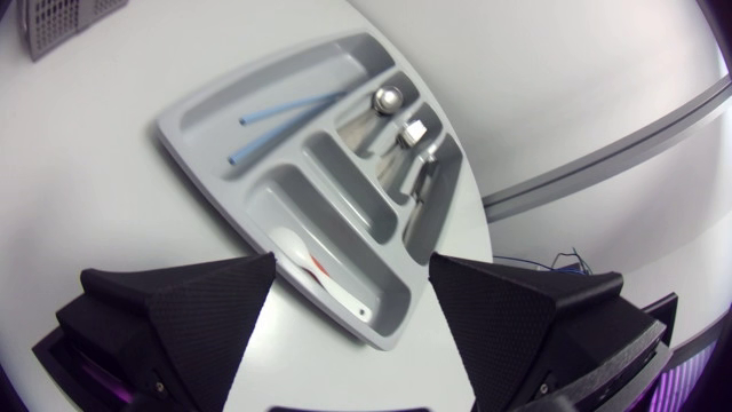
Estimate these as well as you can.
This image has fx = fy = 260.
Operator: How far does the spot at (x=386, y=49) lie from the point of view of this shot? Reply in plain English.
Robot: Roughly 37.1 cm from the viewpoint.
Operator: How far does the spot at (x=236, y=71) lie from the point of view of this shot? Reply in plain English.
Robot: Roughly 19.2 cm from the viewpoint.
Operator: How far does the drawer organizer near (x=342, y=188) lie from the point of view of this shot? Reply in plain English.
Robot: Roughly 26.4 cm from the viewpoint.
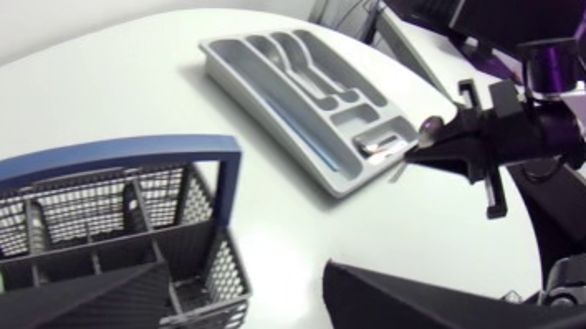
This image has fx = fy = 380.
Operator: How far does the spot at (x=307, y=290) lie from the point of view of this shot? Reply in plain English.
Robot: Roughly 42.2 cm from the viewpoint.
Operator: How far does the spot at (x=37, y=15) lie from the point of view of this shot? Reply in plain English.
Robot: Roughly 51.8 cm from the viewpoint.
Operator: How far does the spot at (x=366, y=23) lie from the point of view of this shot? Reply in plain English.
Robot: Roughly 148.0 cm from the viewpoint.
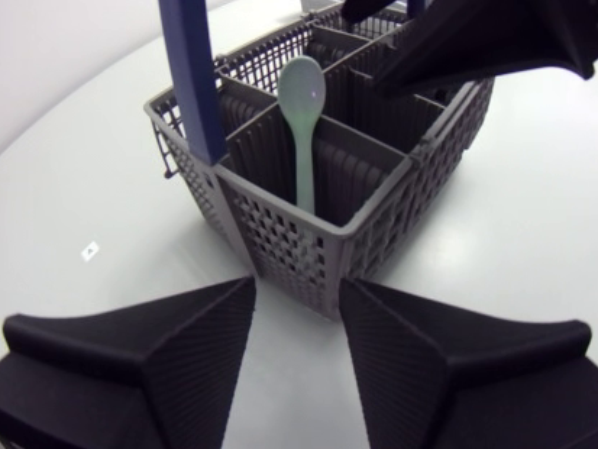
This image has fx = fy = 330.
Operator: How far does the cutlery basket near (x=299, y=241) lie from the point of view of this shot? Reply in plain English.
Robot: Roughly 14.7 cm from the viewpoint.
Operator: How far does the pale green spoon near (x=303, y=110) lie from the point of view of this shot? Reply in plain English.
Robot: Roughly 16.3 cm from the viewpoint.
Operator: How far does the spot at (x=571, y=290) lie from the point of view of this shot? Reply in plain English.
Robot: Roughly 19.8 cm from the viewpoint.
